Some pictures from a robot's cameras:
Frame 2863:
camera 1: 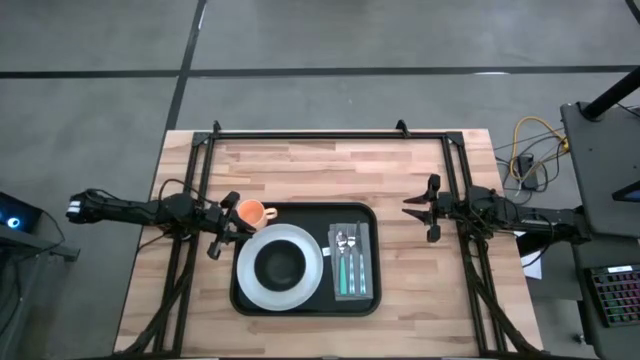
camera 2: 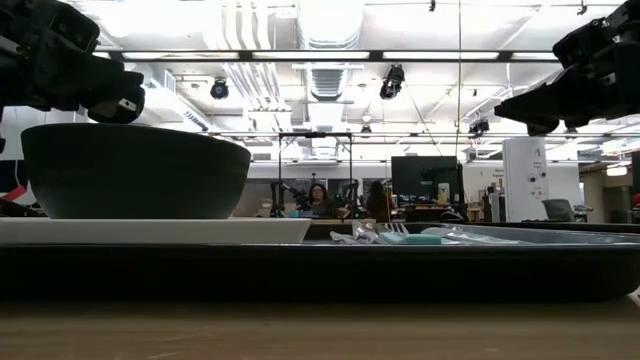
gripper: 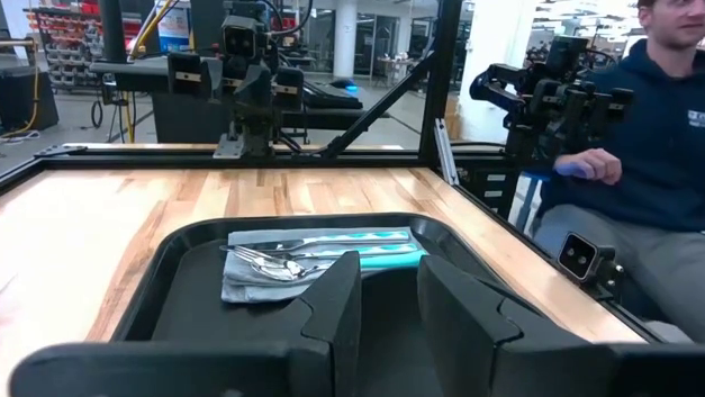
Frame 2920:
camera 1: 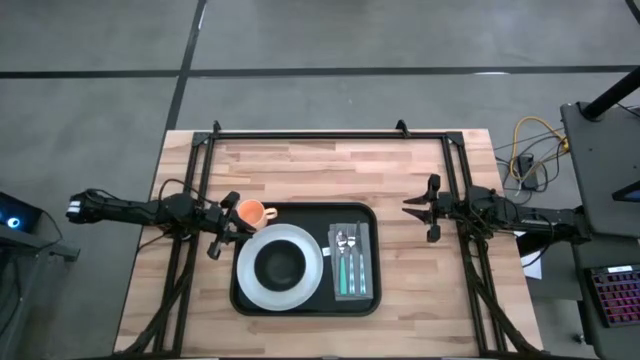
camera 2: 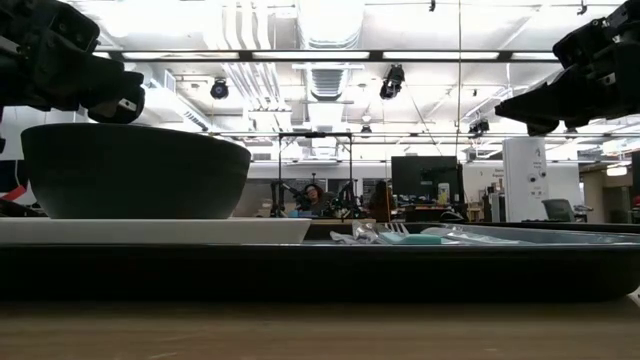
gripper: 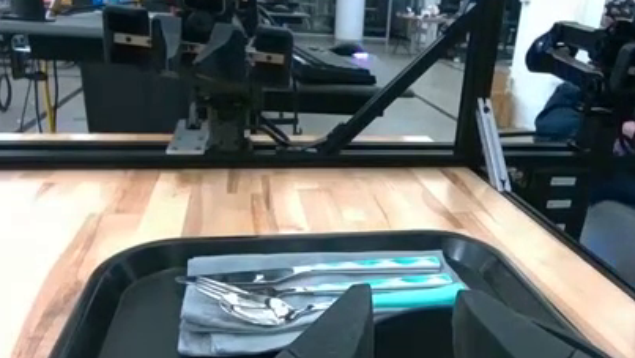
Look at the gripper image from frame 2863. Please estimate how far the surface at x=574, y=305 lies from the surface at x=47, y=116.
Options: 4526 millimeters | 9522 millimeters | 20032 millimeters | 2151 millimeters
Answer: 4526 millimeters
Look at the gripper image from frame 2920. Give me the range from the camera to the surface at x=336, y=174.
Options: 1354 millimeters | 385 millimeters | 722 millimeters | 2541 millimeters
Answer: 722 millimeters
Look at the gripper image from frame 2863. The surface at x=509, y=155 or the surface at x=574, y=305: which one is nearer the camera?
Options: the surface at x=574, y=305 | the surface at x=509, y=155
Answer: the surface at x=574, y=305
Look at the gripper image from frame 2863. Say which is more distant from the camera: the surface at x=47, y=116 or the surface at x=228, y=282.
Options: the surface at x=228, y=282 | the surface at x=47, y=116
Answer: the surface at x=47, y=116
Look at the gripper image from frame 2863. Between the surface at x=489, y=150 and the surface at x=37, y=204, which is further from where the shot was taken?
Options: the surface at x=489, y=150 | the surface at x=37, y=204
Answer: the surface at x=489, y=150
